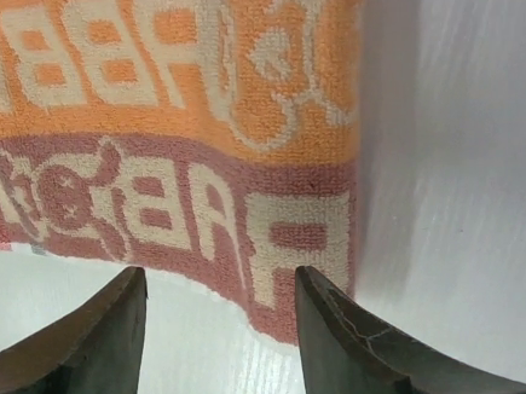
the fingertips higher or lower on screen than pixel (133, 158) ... lower
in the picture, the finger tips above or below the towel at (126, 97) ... below
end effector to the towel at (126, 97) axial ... 8 centimeters
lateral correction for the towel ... left
